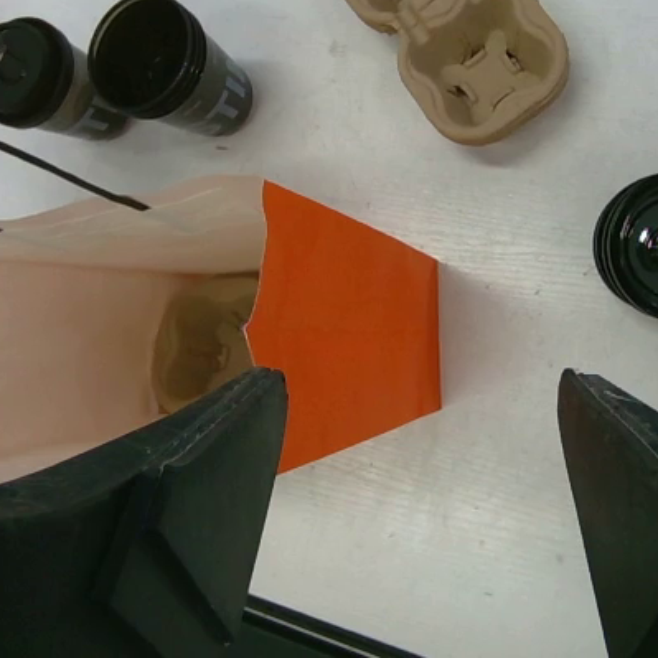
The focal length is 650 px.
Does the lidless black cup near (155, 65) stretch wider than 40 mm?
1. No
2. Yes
2

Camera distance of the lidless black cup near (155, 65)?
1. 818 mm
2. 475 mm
2

